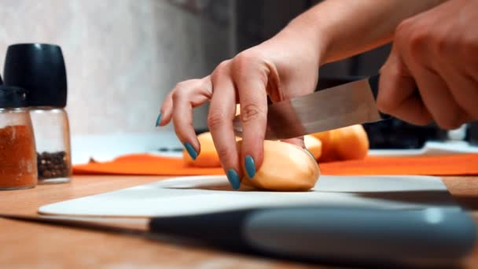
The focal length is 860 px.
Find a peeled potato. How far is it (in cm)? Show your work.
Location: (284, 168)
Opposite edges: (242, 166), (319, 170)
Size in pixels = √((319 - 242)² + (170 - 166)²) = 77 px
Real size ≈ 7.1 cm
Depth = focal length · real size / size in pixels = 860 · 7.1 / 77 = 79.3 cm
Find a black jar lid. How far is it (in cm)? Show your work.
Location: (37, 73)
Opposite edges: (11, 45), (65, 105)
Size in pixels = √((65 - 11)² + (105 - 45)²) = 81 px
Real size ≈ 9.2 cm
Depth = focal length · real size / size in pixels = 860 · 9.2 / 81 = 97.7 cm
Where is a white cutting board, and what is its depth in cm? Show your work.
Location: (227, 197)
Opposite edges: (38, 210), (447, 191)
Size in pixels = √((447 - 38)² + (210 - 191)²) = 409 px
Real size ≈ 34.9 cm
Depth = focal length · real size / size in pixels = 860 · 34.9 / 409 = 73.4 cm
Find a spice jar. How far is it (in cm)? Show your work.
Location: (43, 105)
Opposite edges: (31, 45), (60, 182)
Size in pixels = √((60 - 31)² + (182 - 45)²) = 140 px
Real size ≈ 16.0 cm
Depth = focal length · real size / size in pixels = 860 · 16.0 / 140 = 98.3 cm
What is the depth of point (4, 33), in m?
1.108
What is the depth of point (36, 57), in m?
0.967
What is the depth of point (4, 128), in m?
0.894
